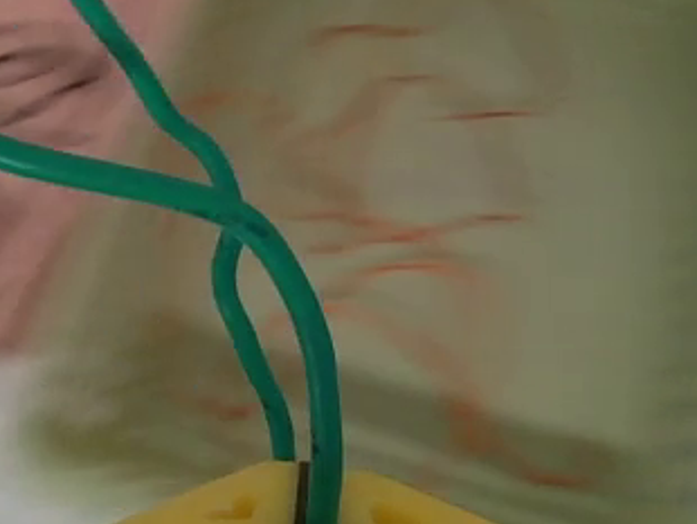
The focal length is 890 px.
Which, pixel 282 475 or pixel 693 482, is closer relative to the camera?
pixel 282 475

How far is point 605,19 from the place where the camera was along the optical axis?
1.291 feet

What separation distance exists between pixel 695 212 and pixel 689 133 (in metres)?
0.04

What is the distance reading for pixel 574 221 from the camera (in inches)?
14.46

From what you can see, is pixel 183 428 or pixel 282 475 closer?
pixel 282 475

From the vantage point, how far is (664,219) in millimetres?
363

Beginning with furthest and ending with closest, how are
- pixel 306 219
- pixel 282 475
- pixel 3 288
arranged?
pixel 306 219
pixel 3 288
pixel 282 475

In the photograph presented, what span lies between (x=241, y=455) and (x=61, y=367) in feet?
0.29

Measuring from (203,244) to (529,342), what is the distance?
13.5 cm

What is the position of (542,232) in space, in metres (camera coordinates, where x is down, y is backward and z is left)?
(-0.012, -0.366, -0.079)

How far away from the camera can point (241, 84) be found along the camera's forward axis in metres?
0.38

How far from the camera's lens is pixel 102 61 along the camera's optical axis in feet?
1.27

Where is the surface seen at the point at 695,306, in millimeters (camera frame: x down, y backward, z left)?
(15, -320, -122)

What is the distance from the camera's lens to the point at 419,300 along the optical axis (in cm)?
35.8

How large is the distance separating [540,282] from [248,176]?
0.13 metres

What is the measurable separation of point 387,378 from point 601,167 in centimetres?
12.6

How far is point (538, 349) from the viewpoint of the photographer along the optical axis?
353mm

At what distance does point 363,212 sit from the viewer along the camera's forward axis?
0.37 meters

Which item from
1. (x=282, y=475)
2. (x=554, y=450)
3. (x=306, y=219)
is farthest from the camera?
(x=306, y=219)

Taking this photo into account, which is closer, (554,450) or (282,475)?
(282,475)

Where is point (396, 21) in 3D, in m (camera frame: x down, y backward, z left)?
(-0.109, -0.393, -0.022)

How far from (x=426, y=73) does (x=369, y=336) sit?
119 mm

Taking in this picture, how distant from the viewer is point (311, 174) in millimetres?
373
